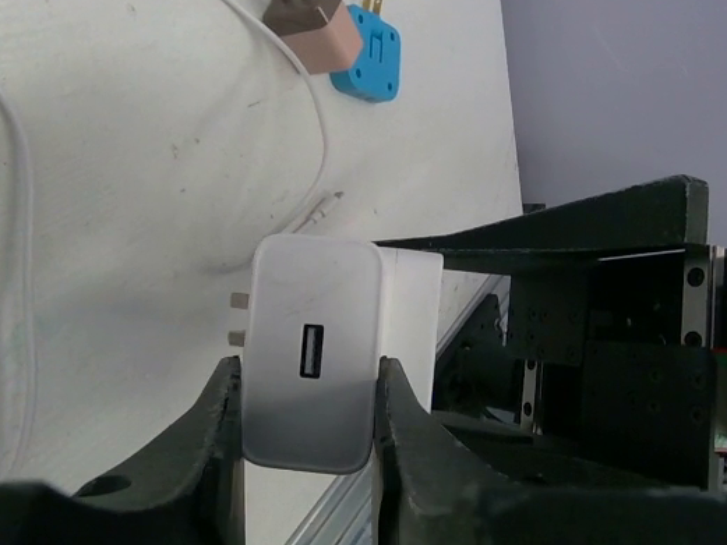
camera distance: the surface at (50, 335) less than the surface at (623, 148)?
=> yes
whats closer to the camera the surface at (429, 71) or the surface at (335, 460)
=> Out of the surface at (429, 71) and the surface at (335, 460), closest to the camera is the surface at (335, 460).
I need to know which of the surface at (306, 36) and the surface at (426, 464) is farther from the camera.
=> Comparing the surface at (426, 464) and the surface at (306, 36), the more distant object is the surface at (306, 36).
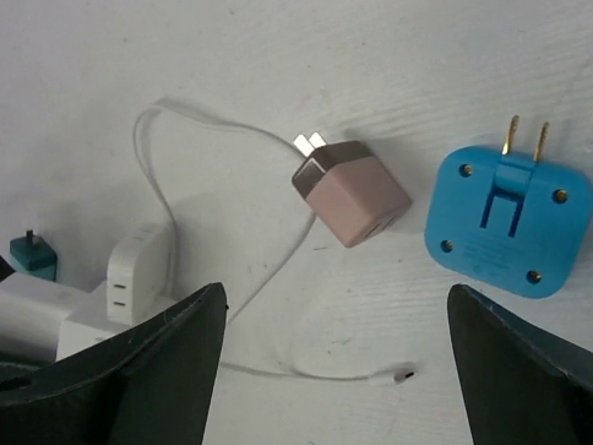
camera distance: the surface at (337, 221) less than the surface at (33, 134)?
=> yes
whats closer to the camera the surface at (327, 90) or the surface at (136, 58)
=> Out of the surface at (327, 90) and the surface at (136, 58), closest to the camera is the surface at (327, 90).
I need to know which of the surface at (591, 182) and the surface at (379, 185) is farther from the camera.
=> Comparing the surface at (379, 185) and the surface at (591, 182), the more distant object is the surface at (379, 185).
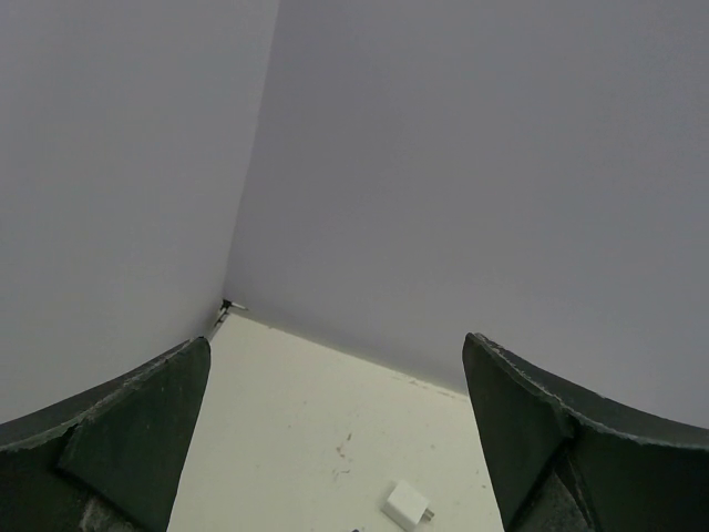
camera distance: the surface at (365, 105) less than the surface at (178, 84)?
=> no
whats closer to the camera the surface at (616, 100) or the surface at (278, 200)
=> Out of the surface at (616, 100) and the surface at (278, 200), closest to the camera is the surface at (616, 100).
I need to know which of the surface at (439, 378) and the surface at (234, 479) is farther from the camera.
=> Comparing the surface at (234, 479) and the surface at (439, 378), the more distant object is the surface at (439, 378).
